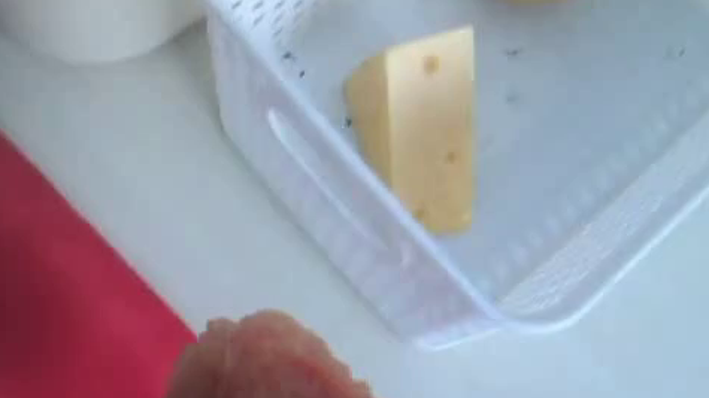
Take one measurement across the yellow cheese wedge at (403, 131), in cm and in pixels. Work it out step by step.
Actual span ≈ 4.2 cm
Opposite edges: (357, 131), (472, 131)
Apparent span = 472 − 357 = 115 px
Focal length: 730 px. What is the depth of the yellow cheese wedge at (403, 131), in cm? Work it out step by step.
Depth = focal length × actual span / apparent span = 730 × 4.2 / 115 = 26.7 cm
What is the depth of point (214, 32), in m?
0.209
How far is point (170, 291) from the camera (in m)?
0.262
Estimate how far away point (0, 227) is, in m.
0.254
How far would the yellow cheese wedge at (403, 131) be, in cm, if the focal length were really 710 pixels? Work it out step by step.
Depth = focal length × actual span / apparent span = 710 × 4.2 / 115 = 25.9 cm
